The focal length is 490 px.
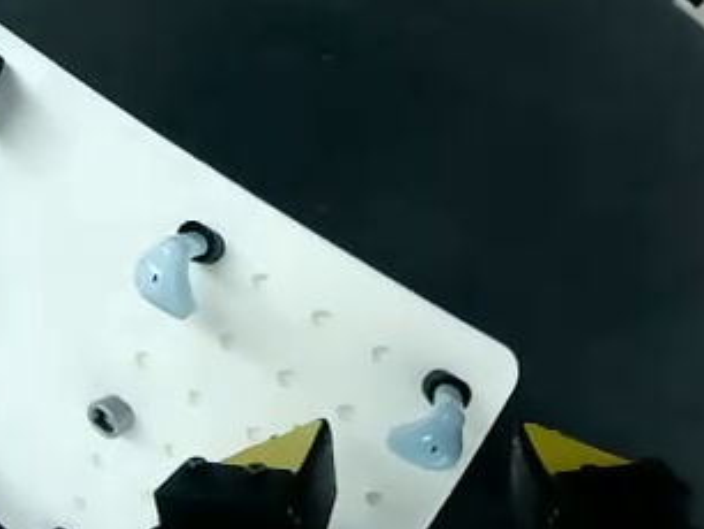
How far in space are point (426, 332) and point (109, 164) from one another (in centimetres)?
11.2

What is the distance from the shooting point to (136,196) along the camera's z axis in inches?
5.47

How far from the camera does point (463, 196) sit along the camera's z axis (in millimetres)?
148

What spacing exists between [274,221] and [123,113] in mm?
64

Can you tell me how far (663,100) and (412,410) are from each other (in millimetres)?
149

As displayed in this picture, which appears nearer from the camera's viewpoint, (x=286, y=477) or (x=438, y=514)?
(x=286, y=477)

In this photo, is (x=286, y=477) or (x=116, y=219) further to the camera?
(x=116, y=219)

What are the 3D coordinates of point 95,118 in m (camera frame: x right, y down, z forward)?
(-0.087, -0.047, 0.141)

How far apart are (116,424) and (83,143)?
3.46 inches

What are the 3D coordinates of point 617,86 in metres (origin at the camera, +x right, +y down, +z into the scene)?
(0.098, -0.067, 0.153)

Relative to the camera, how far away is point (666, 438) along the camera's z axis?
5.66 inches

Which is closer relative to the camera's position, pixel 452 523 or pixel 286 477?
pixel 286 477

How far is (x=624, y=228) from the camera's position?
0.488 feet

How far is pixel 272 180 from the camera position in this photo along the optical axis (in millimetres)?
148

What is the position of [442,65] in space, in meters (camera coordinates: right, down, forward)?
(0.029, -0.067, 0.152)

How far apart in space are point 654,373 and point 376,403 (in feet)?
0.33

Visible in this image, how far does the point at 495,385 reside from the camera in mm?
137

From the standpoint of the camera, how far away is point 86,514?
0.432ft

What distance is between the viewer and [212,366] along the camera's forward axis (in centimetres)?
13.6

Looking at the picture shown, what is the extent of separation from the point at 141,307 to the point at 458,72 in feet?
0.41

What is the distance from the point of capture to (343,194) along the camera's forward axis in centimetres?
14.8
